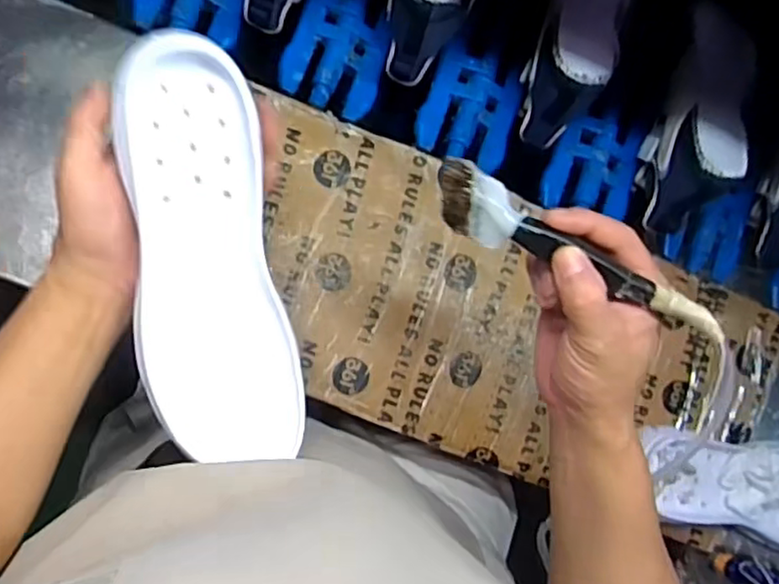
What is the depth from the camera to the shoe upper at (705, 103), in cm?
62.9
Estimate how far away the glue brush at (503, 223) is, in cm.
36.3
